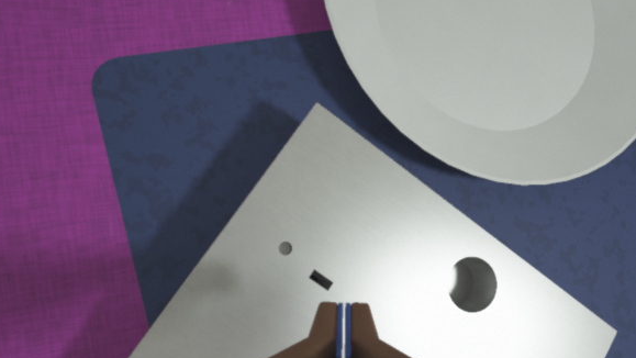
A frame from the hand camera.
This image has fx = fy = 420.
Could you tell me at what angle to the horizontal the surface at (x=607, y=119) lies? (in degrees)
33 degrees

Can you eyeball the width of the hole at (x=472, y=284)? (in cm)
2.8 centimetres

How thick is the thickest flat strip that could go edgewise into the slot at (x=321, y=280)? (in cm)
0.5 centimetres

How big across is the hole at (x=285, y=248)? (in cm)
0.6 centimetres

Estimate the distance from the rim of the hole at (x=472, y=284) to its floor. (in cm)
2.3 centimetres

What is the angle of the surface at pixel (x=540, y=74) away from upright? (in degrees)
90 degrees

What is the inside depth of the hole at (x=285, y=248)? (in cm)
0.8 centimetres

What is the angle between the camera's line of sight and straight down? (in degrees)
15 degrees

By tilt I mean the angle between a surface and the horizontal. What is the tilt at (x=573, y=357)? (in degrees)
0 degrees

